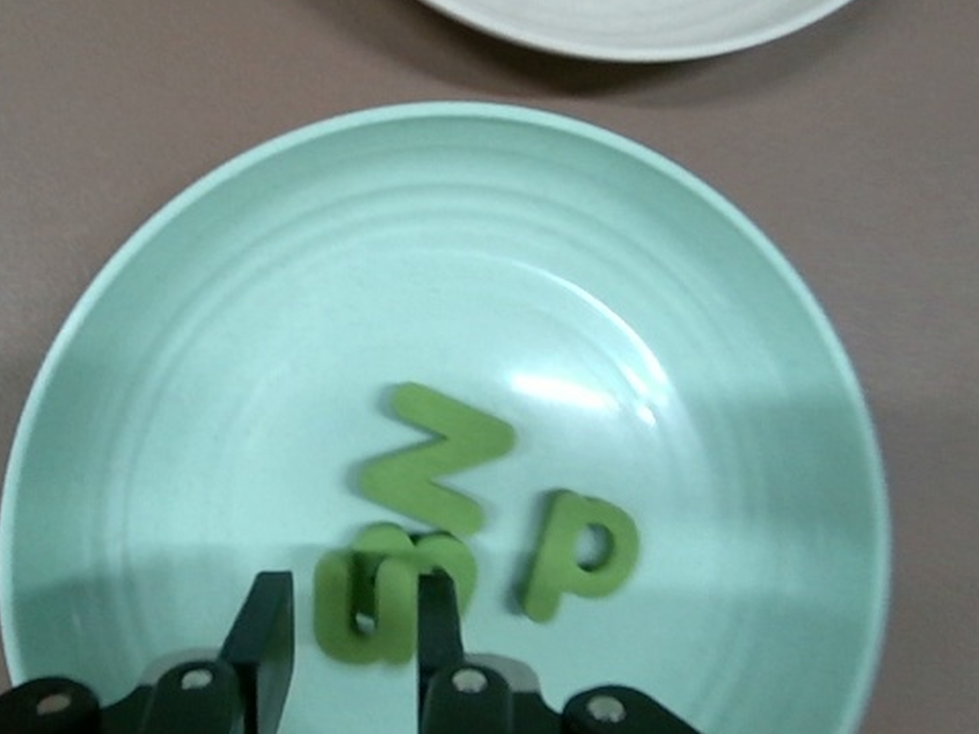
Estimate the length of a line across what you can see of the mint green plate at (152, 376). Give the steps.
Physical size ~ 19.5 cm
Edge pixels: (5, 480), (877, 446)
Size in the image = sqrt((877 - 5)**2 + (480 - 446)**2) = 873 px
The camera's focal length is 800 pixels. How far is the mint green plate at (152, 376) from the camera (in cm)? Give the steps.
Distance from the camera = focal length * physical size / size in the image = 800 * 19.5 / 873 = 17.9 cm
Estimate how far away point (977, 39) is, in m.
0.22
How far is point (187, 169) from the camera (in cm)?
19.8
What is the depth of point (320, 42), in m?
0.20
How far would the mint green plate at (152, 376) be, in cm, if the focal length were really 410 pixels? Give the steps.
Distance from the camera = focal length * physical size / size in the image = 410 * 19.5 / 873 = 9.2 cm
